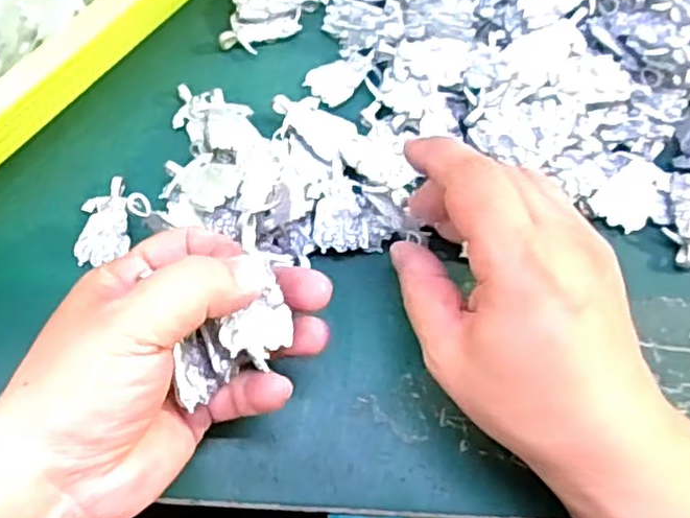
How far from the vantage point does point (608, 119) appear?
343 millimetres

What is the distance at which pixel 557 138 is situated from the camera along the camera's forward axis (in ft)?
1.085

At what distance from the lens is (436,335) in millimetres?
262

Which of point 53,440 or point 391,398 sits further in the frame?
point 391,398

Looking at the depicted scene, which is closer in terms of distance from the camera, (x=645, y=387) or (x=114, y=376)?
(x=114, y=376)

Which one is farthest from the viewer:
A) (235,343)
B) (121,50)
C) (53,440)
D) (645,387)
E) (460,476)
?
(121,50)

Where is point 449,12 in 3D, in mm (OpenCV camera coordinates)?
(48, -118, 342)

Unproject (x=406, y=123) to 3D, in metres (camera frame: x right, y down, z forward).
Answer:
(0.028, -0.063, 0.331)

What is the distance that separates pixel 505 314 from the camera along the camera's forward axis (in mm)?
233

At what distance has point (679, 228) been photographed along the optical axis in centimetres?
33.4

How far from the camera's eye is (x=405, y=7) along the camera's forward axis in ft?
1.122

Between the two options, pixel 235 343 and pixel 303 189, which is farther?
pixel 303 189

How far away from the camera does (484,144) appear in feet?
1.078

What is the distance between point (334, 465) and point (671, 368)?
0.490 feet

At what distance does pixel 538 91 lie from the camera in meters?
0.336

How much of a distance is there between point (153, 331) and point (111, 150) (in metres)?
0.147

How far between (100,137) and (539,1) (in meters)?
0.219

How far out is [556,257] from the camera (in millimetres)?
233

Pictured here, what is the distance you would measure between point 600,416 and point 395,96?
0.174 m

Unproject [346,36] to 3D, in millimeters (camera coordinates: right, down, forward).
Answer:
(-1, -114, 354)

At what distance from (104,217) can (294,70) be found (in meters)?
0.123

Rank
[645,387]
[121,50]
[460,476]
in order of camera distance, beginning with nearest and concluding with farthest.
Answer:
[645,387], [460,476], [121,50]

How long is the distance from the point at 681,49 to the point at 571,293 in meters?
0.173
